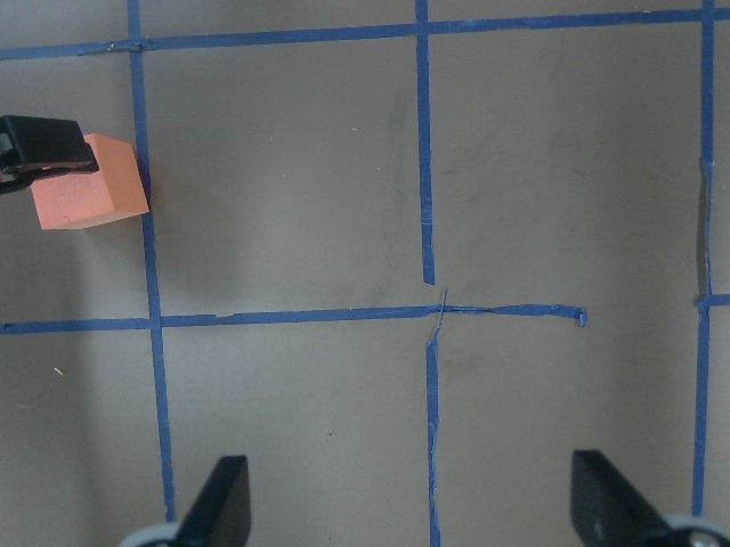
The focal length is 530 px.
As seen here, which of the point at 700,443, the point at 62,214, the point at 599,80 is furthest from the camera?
the point at 700,443

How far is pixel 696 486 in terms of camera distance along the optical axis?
47.2 centimetres

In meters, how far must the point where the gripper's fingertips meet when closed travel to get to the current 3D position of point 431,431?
0.327

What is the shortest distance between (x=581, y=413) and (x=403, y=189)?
0.826 ft

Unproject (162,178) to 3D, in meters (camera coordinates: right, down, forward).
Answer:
(-0.176, -0.084, 0.456)

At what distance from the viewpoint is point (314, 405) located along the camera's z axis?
18.64 inches

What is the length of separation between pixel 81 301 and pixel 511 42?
43.1cm

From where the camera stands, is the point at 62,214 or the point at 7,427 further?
the point at 7,427

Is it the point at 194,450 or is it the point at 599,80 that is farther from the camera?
the point at 194,450

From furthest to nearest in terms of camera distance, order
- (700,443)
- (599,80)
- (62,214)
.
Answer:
(700,443) > (599,80) > (62,214)

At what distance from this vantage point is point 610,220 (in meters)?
0.449

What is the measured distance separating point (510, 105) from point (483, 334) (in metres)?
0.196

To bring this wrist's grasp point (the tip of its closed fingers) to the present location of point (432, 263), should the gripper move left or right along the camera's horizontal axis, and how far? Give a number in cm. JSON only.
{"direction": "right", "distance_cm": 4.5}

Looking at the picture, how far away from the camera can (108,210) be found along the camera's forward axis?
1.307ft

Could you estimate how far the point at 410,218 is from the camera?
45.4 centimetres

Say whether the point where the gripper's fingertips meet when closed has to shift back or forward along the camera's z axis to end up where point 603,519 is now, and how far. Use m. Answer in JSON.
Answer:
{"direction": "back", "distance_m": 0.036}

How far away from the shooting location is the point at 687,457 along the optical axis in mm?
469

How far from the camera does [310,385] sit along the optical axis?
472 millimetres

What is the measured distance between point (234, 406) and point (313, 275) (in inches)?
5.47

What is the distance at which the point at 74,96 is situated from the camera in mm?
450

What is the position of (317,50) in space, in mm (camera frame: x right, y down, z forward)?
(-41, -187, 440)

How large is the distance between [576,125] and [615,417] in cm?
25.6

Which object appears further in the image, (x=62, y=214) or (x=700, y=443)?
(x=700, y=443)

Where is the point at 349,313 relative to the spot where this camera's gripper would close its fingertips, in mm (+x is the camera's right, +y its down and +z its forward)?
(-27, -24, 304)

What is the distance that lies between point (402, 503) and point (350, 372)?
0.428 ft

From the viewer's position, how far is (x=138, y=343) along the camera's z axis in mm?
471

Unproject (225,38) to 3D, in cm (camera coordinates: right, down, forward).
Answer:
(-11.8, -19.8, 44.1)
